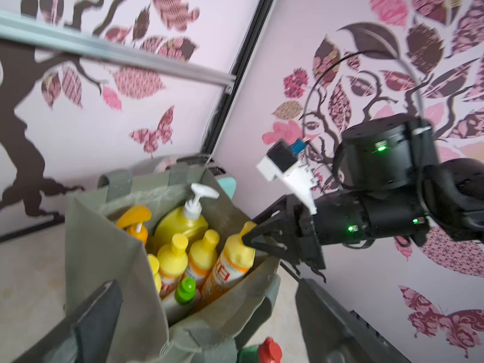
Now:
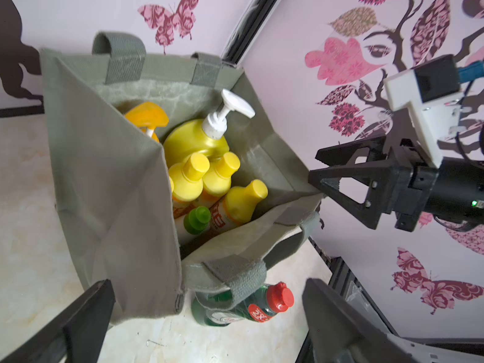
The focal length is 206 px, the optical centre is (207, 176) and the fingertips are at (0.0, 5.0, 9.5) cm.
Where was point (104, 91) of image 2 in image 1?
[105, 207]
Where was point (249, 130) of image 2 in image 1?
[219, 208]
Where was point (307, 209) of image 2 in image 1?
[269, 278]
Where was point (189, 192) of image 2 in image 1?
[177, 267]
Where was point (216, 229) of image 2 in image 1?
[206, 297]
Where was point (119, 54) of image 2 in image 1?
[114, 184]
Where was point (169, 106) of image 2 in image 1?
[153, 204]
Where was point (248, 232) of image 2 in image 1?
[228, 305]
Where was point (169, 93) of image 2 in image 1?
[153, 196]
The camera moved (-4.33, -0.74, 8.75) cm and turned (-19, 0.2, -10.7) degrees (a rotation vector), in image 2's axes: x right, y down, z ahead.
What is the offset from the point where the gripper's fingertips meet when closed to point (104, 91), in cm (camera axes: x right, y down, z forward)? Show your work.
In image 1: (105, 207)
Lens distortion: small, but non-square pixels can throw off triangulation
Estimated depth: about 20.0 cm
Right of the camera: about -10.0 cm
Down from the camera: about -7.7 cm
From the fingertips = (right, down, depth) - fingertips = (-10.0, -7.7, 20.0) - (0.0, 5.0, 9.5) = (-10.0, -12.7, 10.5) cm
If I closed now, would that point be between the fingertips? no
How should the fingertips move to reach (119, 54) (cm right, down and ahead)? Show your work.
In image 1: (114, 184)
Lens distortion: small, but non-square pixels can throw off triangulation
Estimated depth: about 18.0 cm
Right of the camera: about -7.7 cm
Down from the camera: about -10.0 cm
From the fingertips = (right, down, depth) - fingertips = (-7.7, -10.0, 18.0) - (0.0, 5.0, 9.5) = (-7.7, -15.0, 8.5) cm
If I closed now, would that point be between the fingertips? no
